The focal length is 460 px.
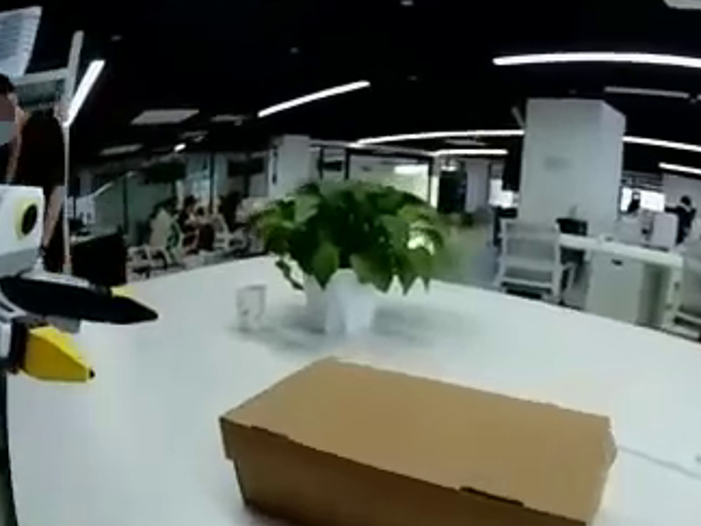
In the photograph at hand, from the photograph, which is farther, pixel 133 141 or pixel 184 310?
pixel 133 141

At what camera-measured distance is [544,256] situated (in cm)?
318.8

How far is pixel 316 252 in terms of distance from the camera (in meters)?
0.760

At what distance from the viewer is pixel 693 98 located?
3.940 metres

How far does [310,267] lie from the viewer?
2.483ft

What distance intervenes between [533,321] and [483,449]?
74.3cm

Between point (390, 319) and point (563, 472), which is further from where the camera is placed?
point (390, 319)

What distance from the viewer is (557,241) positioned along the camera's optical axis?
10.276ft

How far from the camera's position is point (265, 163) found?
6778mm

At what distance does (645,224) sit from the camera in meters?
4.715

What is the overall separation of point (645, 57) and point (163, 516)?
14.483 ft

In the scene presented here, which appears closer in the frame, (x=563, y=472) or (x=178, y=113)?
(x=563, y=472)

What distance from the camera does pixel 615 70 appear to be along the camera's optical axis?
13.638ft

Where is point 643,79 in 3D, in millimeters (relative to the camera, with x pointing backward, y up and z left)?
(-4144, 2343, -3014)

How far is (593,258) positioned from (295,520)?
3.103 metres

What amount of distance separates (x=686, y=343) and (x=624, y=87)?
16.260ft

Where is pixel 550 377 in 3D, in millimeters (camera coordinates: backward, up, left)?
(-632, -169, -304)

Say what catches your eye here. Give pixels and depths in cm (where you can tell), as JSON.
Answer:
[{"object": "box", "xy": [420, 468], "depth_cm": 27.0}, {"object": "small clear cup", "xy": [252, 306]}]
